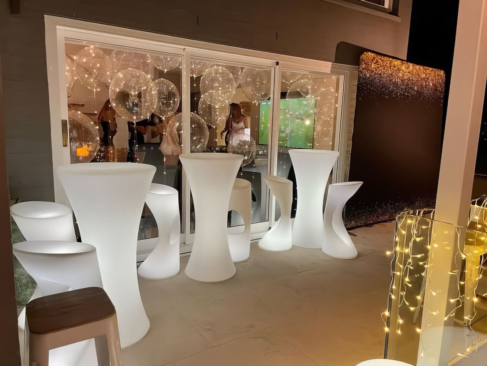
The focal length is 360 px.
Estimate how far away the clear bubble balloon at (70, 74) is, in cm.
268.6
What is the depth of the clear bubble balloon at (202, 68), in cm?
327.9
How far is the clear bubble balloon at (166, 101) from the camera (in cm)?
314.6
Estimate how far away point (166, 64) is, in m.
3.100
